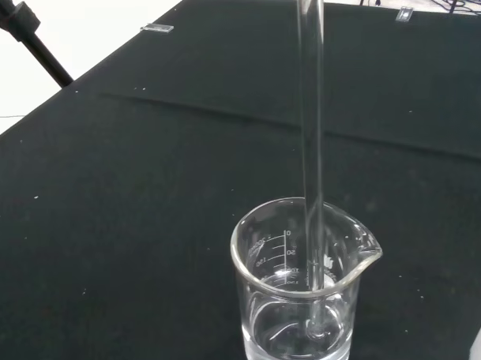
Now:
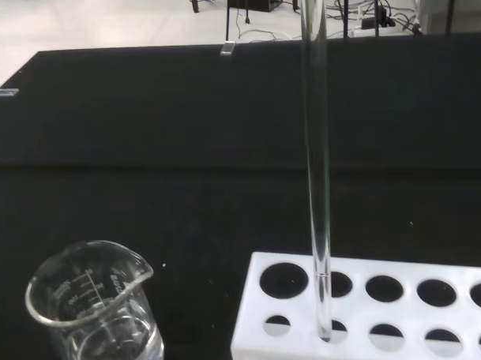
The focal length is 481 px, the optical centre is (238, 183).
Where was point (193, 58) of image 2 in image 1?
[364, 18]
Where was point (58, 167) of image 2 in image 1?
[215, 112]
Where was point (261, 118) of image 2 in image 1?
[452, 95]
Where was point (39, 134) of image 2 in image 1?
[194, 75]
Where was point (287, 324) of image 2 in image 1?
out of view
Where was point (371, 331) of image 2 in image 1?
out of view
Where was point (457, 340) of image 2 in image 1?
out of view
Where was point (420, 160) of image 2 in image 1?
out of view
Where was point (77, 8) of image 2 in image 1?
out of view
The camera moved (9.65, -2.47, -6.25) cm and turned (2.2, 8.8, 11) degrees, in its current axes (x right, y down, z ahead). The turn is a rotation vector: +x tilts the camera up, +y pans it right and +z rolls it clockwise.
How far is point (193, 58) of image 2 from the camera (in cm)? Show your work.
In image 1: (364, 18)
Lens distortion: small
Without the rotation = (364, 18) rotated by (-2.2, -8.8, -11) degrees = (256, 29)
Shift in x = 256 - 193 = 63 px
Pixels from centre = 256 - 238 = 18 px
Depth = (focal length · move right - pixels from centre · move ahead) / shift = (481 · 9.65 - 18 · (-6.25)) / 63 = (4641.65 - (-112.5)) / 63 = 4754.15 / 63 = 75.5 cm
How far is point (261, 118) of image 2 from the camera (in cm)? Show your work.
In image 1: (452, 95)
Lens distortion: small
Without the rotation = (452, 95) rotated by (-2.2, -8.8, -11) degrees = (350, 88)
Shift in x = 350 - 261 = 89 px
Pixels from centre = 350 - 238 = 112 px
Depth = (focal length · move right - pixels from centre · move ahead) / shift = (481 · 9.65 - 112 · (-6.25)) / 89 = (4641.65 - (-700)) / 89 = 5341.65 / 89 = 60.0 cm
